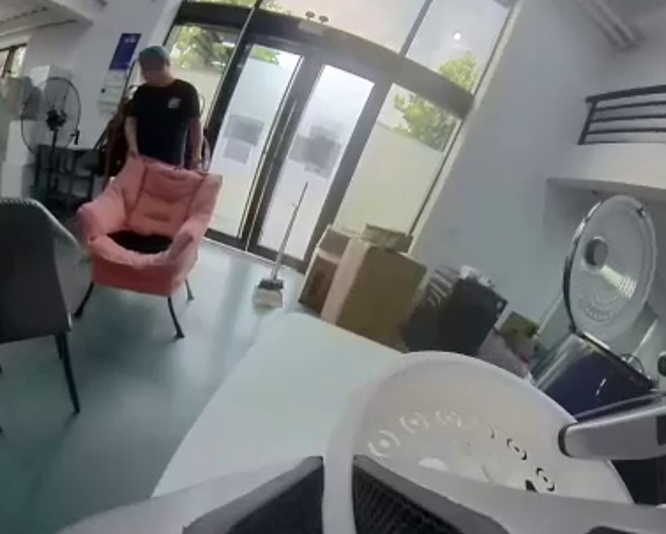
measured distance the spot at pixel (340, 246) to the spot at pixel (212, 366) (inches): 67
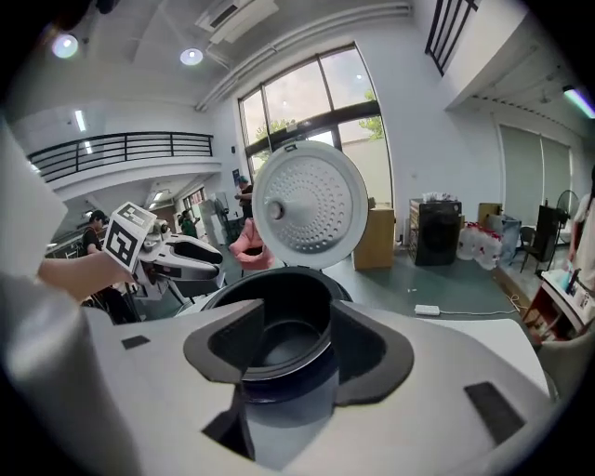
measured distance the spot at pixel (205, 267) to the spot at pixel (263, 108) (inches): 172
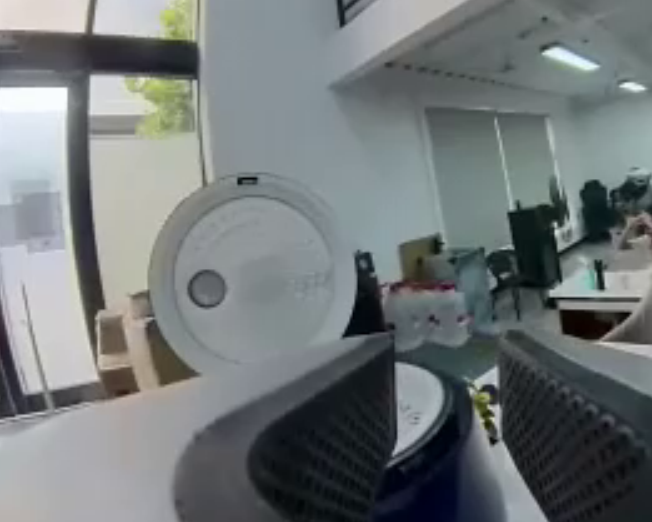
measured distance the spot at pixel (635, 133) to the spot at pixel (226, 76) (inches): 242
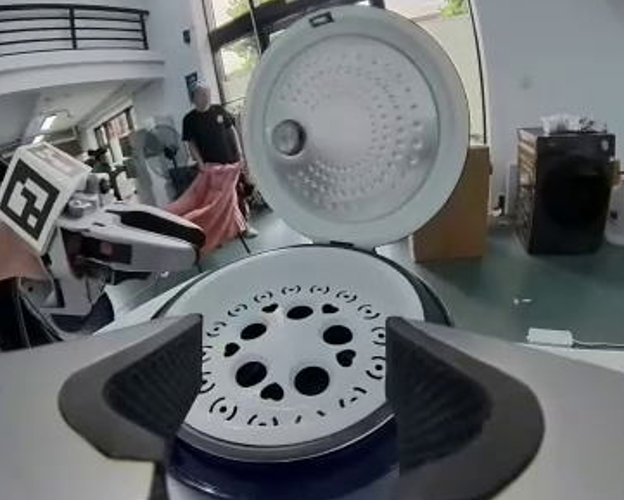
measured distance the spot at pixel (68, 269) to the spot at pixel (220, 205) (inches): 74
